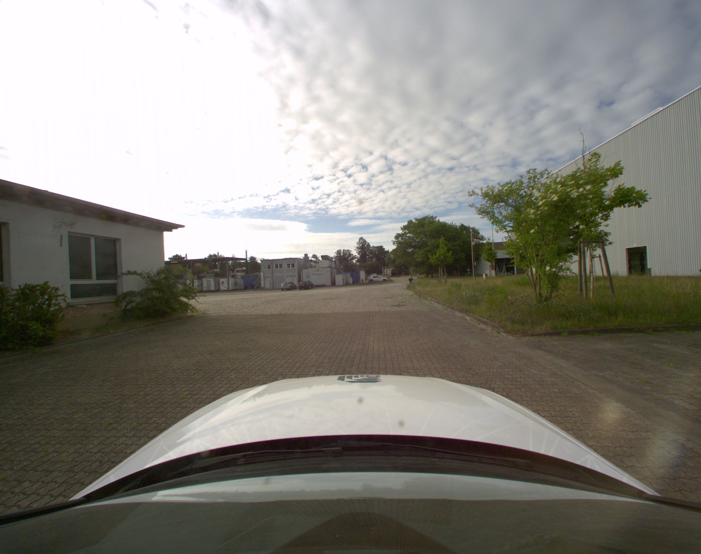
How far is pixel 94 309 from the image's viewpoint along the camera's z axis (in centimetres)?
895

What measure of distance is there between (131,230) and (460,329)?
12585mm

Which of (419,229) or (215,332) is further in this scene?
(419,229)

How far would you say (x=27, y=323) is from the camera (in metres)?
6.00

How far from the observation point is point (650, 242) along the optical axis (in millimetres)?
24075

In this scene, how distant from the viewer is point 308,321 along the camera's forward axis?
29.8ft

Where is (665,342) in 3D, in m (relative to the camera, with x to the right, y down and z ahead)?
(5.77, 1.22, 4.87)

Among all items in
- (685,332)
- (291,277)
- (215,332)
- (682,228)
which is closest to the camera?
(685,332)

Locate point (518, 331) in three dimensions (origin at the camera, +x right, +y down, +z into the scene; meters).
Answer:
(3.77, 1.28, 6.07)

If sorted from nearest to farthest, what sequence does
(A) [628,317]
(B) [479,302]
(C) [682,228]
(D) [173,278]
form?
(A) [628,317], (B) [479,302], (D) [173,278], (C) [682,228]

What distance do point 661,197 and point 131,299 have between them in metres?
38.5

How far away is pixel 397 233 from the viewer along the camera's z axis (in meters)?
78.4

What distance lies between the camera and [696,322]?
5.58m

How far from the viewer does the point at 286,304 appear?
16.2 metres

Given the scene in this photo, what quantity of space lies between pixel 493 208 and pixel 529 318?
11.7 feet

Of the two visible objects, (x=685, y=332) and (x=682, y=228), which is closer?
(x=685, y=332)

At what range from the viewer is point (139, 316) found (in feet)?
31.3

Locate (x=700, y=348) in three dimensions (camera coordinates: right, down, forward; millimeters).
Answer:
(5851, 1217, 4453)

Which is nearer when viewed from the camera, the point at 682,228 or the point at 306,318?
the point at 306,318

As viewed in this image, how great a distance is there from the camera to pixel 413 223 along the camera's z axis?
241ft

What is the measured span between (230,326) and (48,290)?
14.3 ft

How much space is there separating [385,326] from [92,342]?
8.04 metres

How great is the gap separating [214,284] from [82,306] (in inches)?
2042
